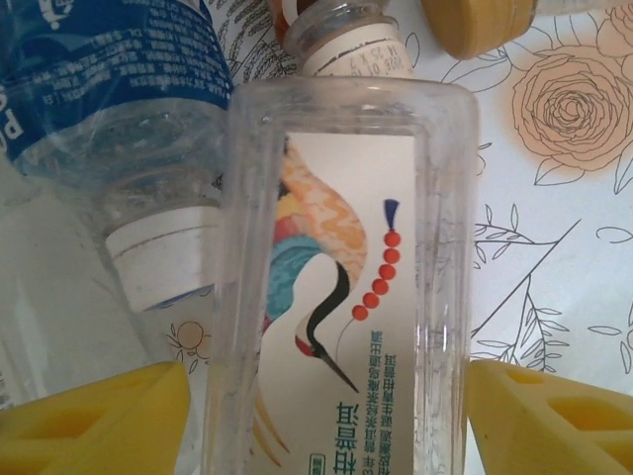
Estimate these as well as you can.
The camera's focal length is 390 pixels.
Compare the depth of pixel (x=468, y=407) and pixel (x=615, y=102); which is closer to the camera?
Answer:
Pixel (x=468, y=407)
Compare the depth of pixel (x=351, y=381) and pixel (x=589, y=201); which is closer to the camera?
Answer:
Pixel (x=351, y=381)
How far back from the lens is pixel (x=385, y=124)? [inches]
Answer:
~3.1 inches
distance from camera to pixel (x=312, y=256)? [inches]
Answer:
~2.9 inches
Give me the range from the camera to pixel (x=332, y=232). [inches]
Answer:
~2.9 inches
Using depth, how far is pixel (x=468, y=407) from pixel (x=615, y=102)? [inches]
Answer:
~4.3 inches
